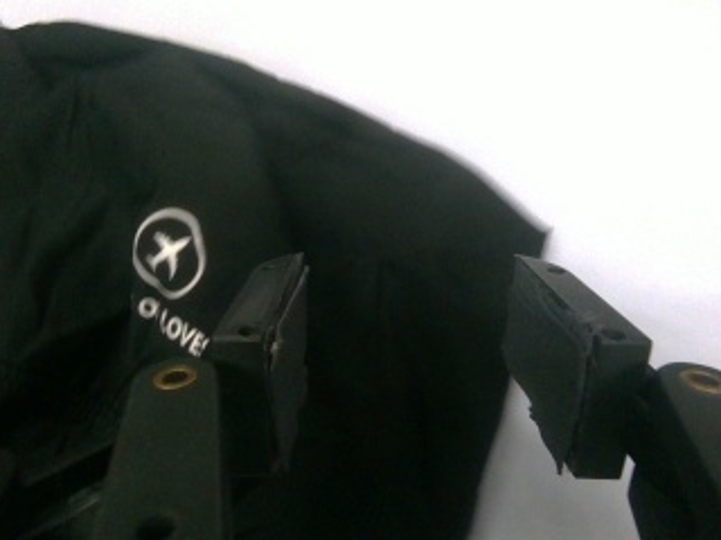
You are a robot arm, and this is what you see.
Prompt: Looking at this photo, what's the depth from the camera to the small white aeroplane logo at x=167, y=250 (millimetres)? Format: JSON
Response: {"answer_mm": 167}

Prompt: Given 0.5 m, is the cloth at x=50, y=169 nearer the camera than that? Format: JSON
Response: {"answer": true}

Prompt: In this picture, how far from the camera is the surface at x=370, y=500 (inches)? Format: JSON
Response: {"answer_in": 5.2}

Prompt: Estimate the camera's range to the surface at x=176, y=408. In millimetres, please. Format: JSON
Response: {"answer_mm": 62}

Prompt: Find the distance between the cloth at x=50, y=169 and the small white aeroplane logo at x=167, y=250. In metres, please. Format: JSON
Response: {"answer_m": 0.072}

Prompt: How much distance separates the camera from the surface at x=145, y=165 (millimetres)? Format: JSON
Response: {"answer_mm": 185}

